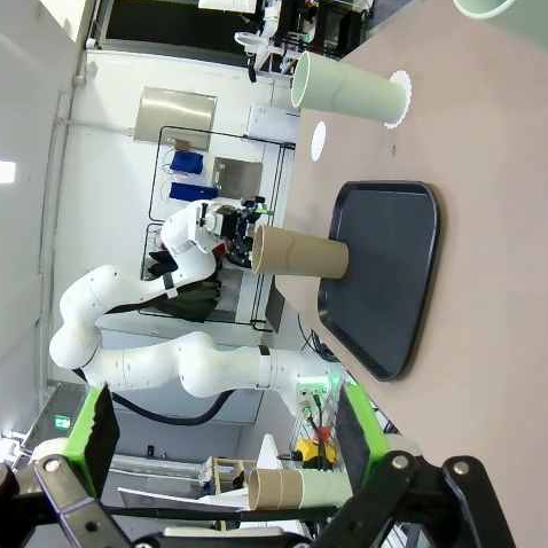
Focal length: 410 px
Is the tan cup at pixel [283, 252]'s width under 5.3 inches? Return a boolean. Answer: true
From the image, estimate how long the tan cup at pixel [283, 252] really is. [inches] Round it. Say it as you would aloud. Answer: seven inches
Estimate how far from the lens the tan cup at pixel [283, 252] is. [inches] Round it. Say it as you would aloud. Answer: twenty-six inches
